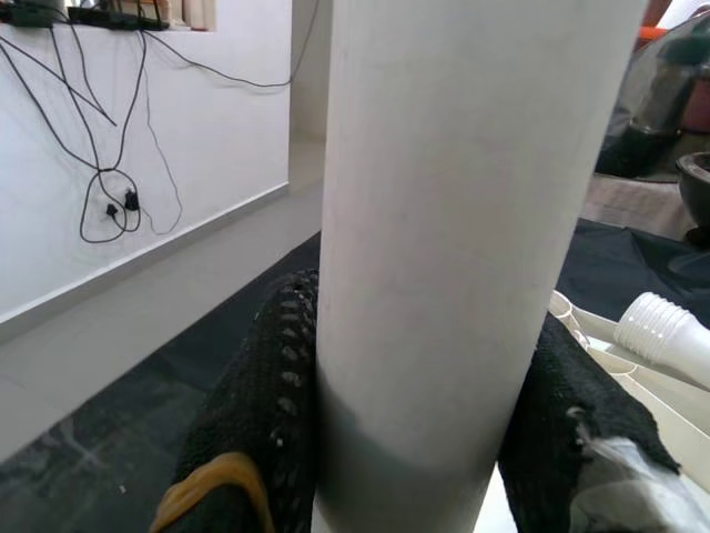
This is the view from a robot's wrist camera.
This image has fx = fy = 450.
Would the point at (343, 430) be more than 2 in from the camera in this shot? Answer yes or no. Yes
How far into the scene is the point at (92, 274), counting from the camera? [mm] 1387 mm from the camera.
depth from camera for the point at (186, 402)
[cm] About 26.7 cm.
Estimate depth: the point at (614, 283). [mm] The depth is 473 mm.
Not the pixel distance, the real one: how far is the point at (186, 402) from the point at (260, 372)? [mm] Approximately 234 mm.
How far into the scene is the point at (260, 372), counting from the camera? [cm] It's 6.2 cm away.
